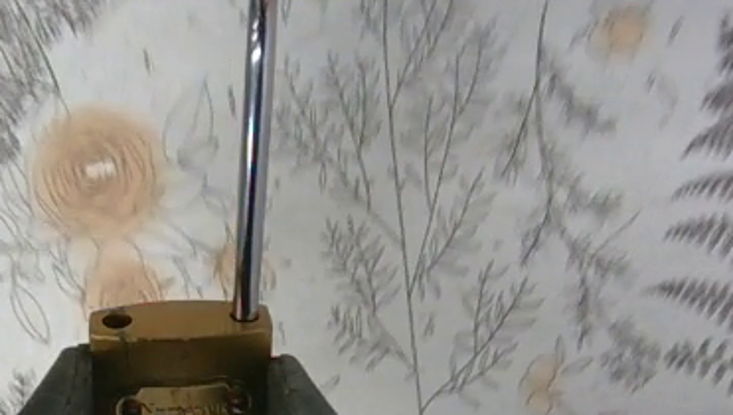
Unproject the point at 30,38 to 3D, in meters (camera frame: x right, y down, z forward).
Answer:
(-0.102, -0.052, 0.251)

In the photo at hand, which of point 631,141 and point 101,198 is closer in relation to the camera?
point 101,198

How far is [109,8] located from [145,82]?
2.4 cm

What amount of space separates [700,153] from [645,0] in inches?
1.91

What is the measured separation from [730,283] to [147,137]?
185 mm

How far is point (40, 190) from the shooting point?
0.26 metres

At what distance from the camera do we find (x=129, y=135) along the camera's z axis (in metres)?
0.26

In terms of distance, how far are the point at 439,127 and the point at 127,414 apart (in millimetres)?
160

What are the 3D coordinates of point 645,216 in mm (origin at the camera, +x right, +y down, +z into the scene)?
(82, 3, 282)

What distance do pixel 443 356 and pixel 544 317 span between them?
0.109 ft

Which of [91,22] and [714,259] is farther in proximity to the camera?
[714,259]

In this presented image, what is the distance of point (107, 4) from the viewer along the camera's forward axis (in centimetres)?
25.3

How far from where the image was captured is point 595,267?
28.2cm

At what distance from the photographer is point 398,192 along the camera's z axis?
271 millimetres

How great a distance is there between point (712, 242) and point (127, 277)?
18.0 centimetres

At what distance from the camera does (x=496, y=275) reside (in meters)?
0.28

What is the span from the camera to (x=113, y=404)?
13.3cm

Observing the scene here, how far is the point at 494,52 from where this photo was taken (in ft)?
0.89

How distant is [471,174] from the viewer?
0.27 meters

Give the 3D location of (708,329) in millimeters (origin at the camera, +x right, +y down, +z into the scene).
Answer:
(103, 38, 288)

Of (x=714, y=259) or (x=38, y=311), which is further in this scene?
(x=714, y=259)
